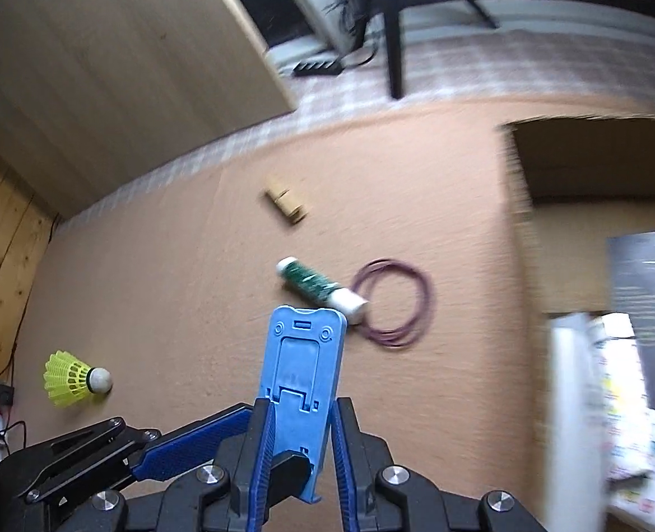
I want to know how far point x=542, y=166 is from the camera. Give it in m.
roughly 0.169 metres
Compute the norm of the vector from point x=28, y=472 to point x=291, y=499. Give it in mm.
roughly 149 millimetres
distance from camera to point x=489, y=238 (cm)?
roughly 19.8 centimetres
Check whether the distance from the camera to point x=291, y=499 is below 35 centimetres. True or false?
true
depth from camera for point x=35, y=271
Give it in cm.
roughly 54.6 centimetres
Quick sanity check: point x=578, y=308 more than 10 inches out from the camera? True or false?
false
